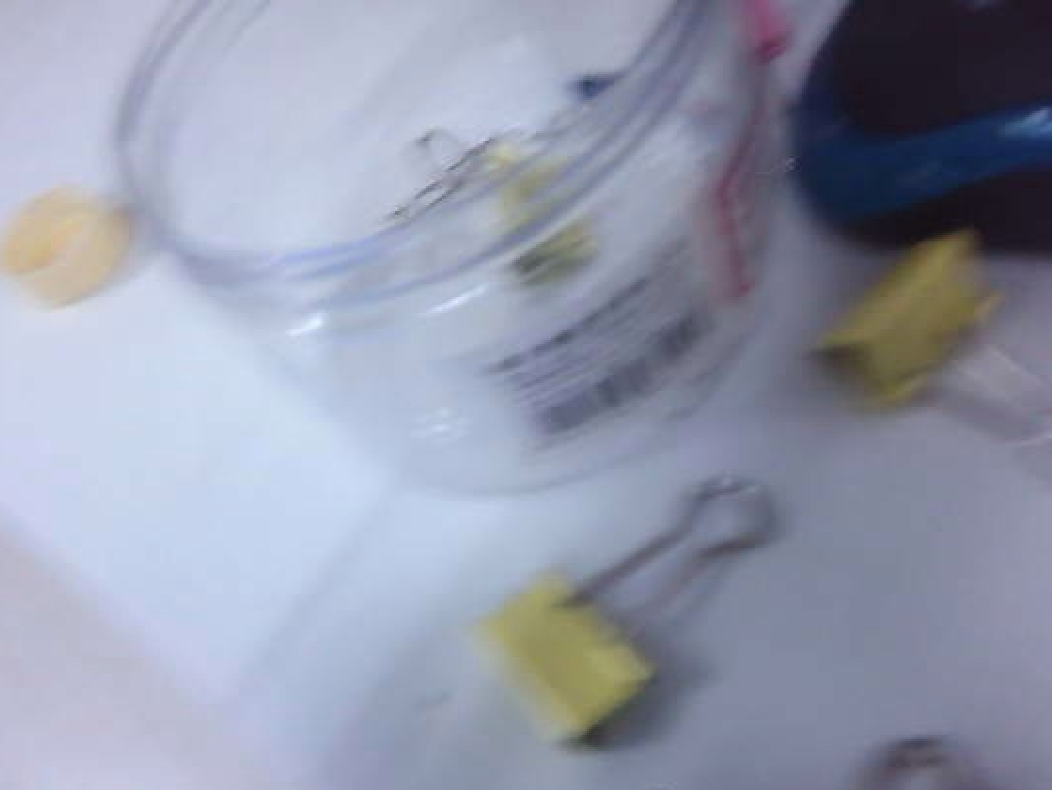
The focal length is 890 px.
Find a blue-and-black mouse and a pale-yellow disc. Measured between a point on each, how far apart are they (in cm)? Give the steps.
Blue-and-black mouse: pixel (990, 139), depth ≈ 13.3 cm
Pale-yellow disc: pixel (59, 247), depth ≈ 24.9 cm
Offset across the image ≈ 20.0 cm
Depth offset = 24.9 − 13.3 = 11.6 cm
Total distance = √(offset across the image² + depth offset²) = √(20.0² + 11.6²) = 23.1 cm
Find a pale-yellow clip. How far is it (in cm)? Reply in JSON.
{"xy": [540, 218], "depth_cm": 12.0}
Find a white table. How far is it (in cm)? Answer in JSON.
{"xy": [130, 507], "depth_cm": 20.5}
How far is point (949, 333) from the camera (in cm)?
14.9
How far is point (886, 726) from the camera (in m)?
0.131
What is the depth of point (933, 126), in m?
0.137
